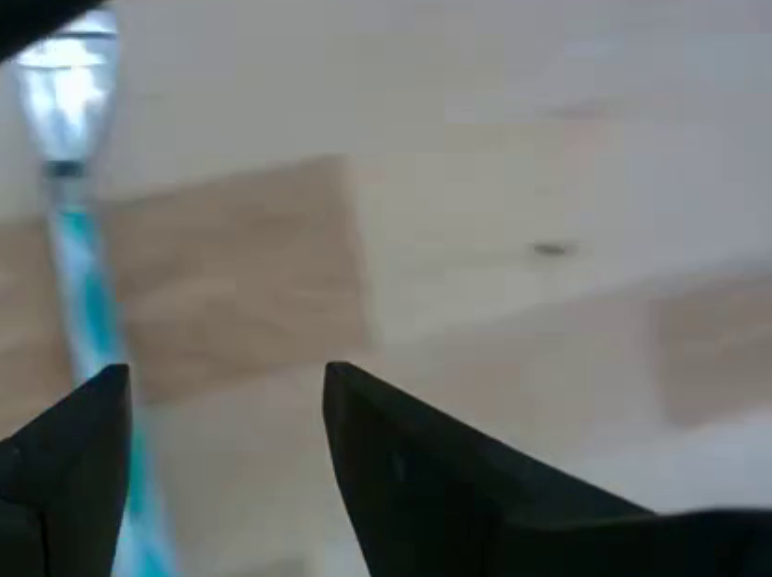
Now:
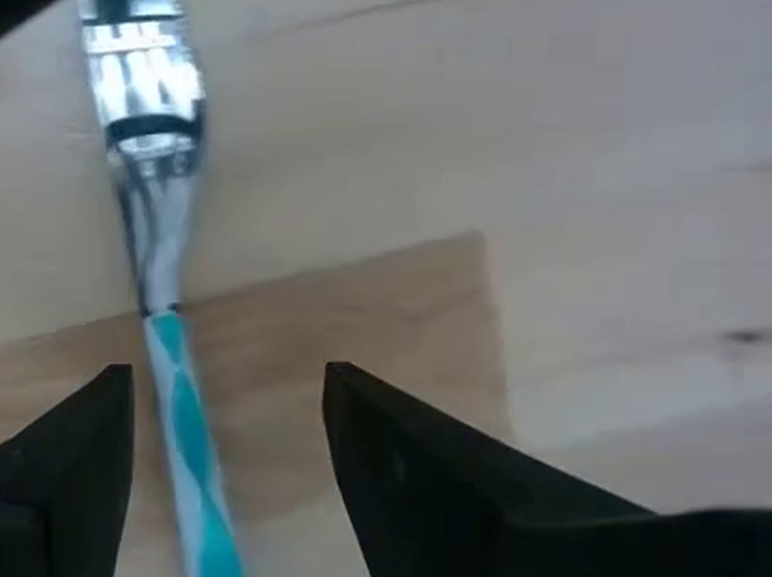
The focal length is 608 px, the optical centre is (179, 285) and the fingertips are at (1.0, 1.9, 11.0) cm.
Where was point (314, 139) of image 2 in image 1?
[199, 66]
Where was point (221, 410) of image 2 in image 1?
[124, 306]
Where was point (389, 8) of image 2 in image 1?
out of view
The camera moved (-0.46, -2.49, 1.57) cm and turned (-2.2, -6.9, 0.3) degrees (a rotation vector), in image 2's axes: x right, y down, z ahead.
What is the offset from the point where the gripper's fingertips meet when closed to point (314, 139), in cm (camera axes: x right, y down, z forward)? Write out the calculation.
Same point in image 1: (199, 66)
Lens distortion: small
Without the rotation = (199, 66) rotated by (2.2, 6.9, -0.3) degrees = (273, 36)
Parallax in y = 36 - 139 = -103 px
Pixels from centre = 36 - 285 = -249 px
Depth = (focal length × move down - pixels from centre × move ahead) / parallax = (608 × (-2.49) - (-249) × 1.57) / (-103) = (-1513.92 - (-390.93)) / (-103) = -1122.99 / (-103) = 10.9 cm
Right of the camera = (x - centre x) × depth / focal length = (314 - 179) × 10.9 / 608 = 2.4 cm
Down from the camera = (y - centre y) × depth / focal length = (139 - 285) × 10.9 / 608 = -2.6 cm
From the fingertips = (right, down, depth) - fingertips = (2.4, -2.6, 10.9) - (1.0, 1.9, 11.0) = (1.4, -4.5, -0.1) cm
Would closing now pinch that exact spot? no
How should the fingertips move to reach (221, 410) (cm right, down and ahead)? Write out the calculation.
Same point in image 1: (124, 306)
Lens distortion: small
Without the rotation = (124, 306) rotated by (2.2, 6.9, -0.3) degrees = (197, 283)
Parallax in y = 283 - 410 = -127 px
Pixels from centre = 283 - 285 = -2 px
Depth = (focal length × move down - pixels from centre × move ahead) / parallax = (608 × (-2.49) - (-2) × 1.57) / (-127) = (-1513.92 - (-3.14)) / (-127) = -1510.78 / (-127) = 11.9 cm
Right of the camera = (x - centre x) × depth / focal length = (221 - 179) × 11.9 / 608 = 0.8 cm
Down from the camera = (y - centre y) × depth / focal length = (410 - 285) × 11.9 / 608 = 2.4 cm
From the fingertips = (right, down, depth) - fingertips = (0.8, 2.4, 11.9) - (1.0, 1.9, 11.0) = (-0.2, 0.5, 0.9) cm
Would closing now pinch that exact spot? maybe
